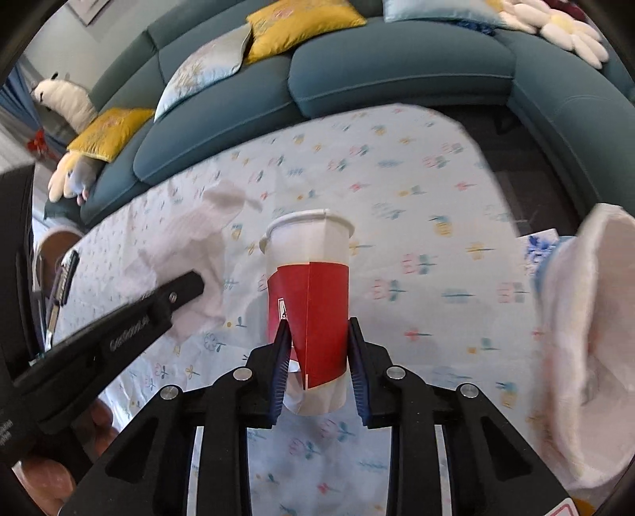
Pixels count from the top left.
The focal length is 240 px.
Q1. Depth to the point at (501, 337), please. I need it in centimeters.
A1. Depth: 12.9 cm.

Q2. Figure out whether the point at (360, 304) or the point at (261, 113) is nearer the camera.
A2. That's the point at (360, 304).

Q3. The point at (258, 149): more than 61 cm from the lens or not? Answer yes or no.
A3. No

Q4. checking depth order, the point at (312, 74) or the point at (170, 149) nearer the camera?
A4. The point at (312, 74) sits closer.

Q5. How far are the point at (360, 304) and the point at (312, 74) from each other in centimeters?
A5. approx 64.1 cm

